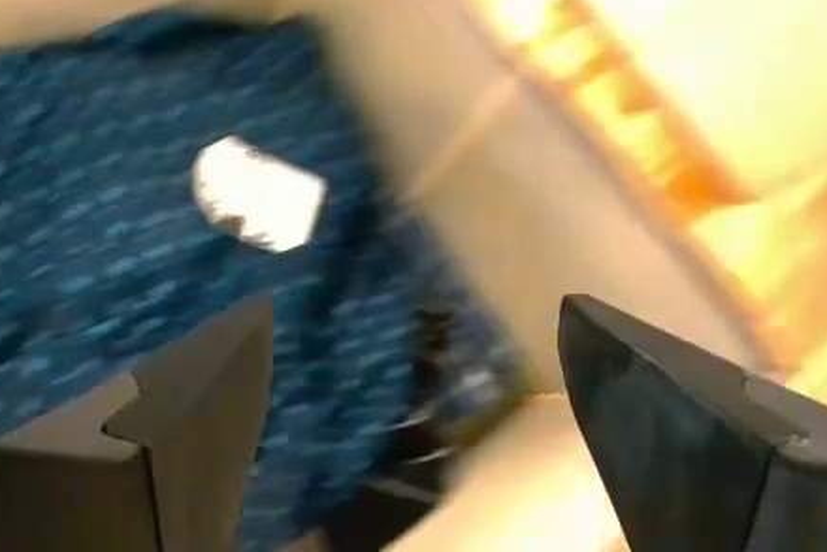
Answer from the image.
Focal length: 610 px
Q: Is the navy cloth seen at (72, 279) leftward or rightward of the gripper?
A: left
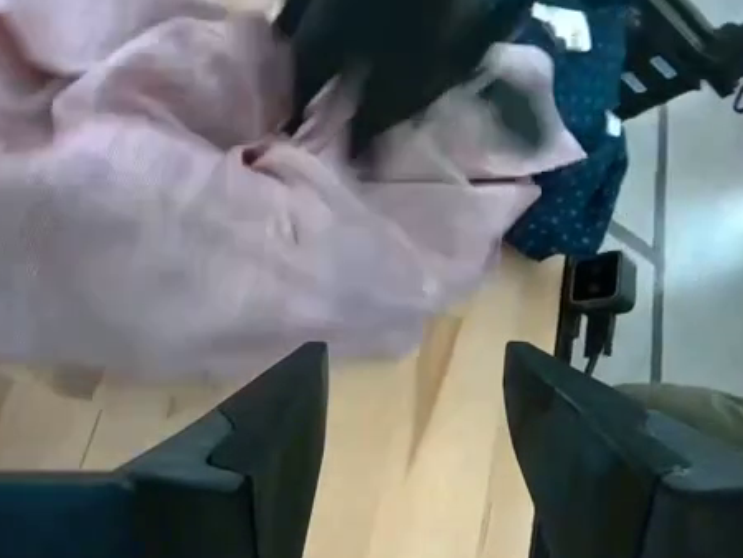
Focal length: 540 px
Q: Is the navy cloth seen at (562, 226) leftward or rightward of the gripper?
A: right
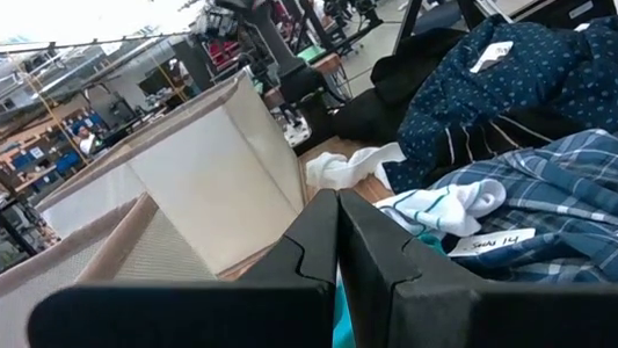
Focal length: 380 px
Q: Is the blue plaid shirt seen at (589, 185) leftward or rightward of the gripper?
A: right
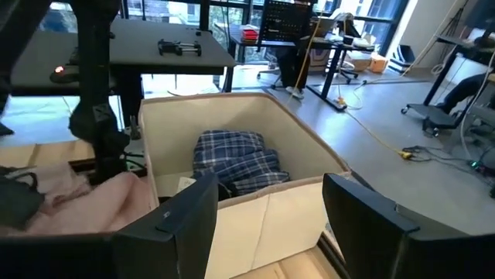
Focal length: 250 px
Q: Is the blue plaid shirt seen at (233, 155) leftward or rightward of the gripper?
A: left
